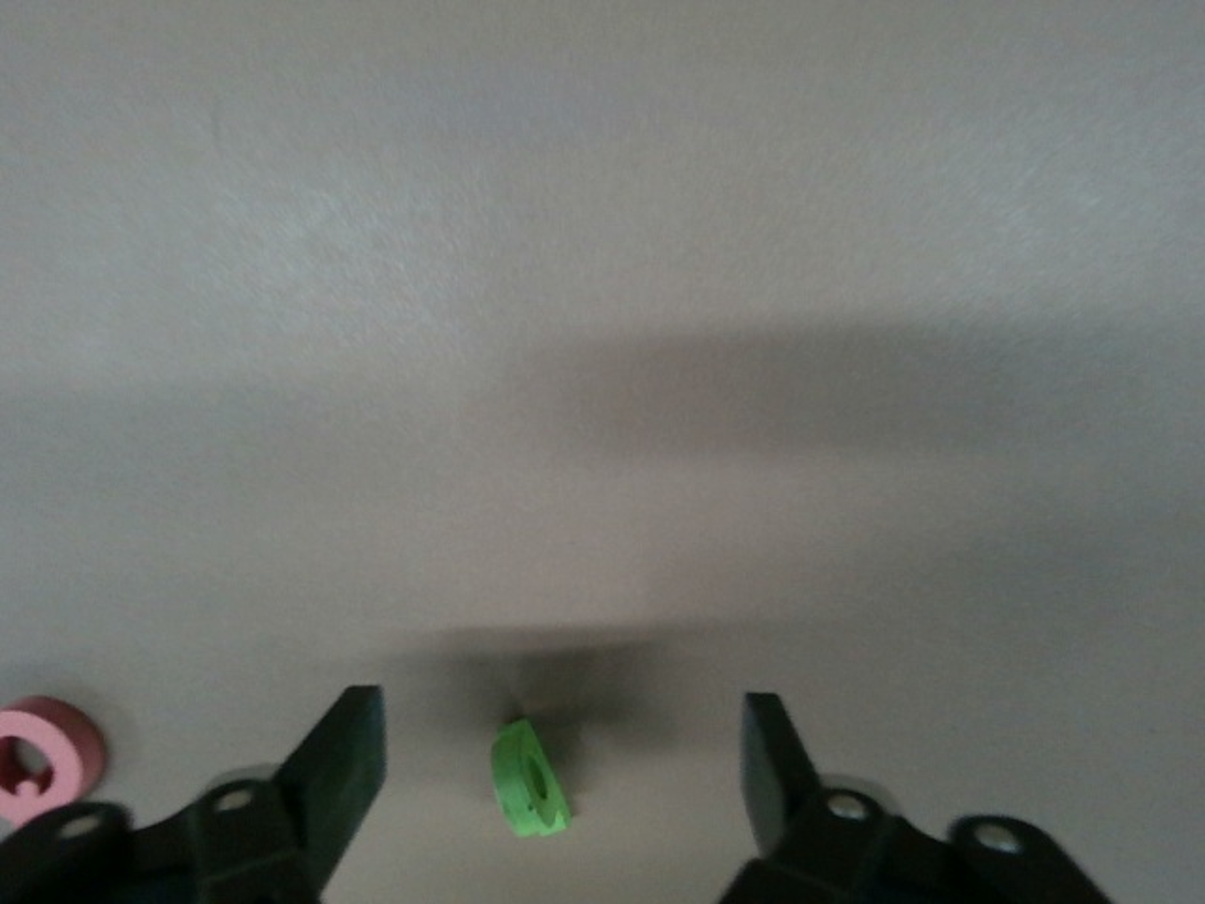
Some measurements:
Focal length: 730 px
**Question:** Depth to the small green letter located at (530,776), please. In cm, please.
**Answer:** Roughly 18.5 cm.

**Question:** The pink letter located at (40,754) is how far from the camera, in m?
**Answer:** 0.198 m.

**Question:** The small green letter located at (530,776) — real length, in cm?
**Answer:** My estimate is 2.9 cm.

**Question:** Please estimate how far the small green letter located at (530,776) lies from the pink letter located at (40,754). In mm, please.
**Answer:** My estimate is 136 mm.

